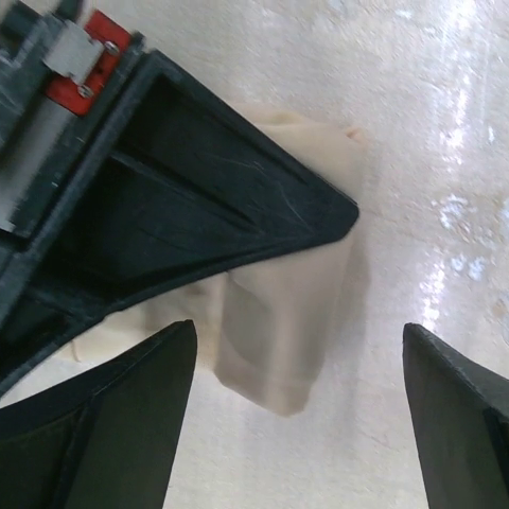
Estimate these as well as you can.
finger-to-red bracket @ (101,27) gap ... 10 centimeters.
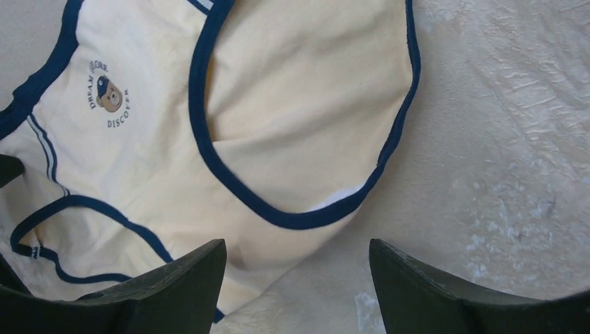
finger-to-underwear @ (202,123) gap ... 9 centimeters.
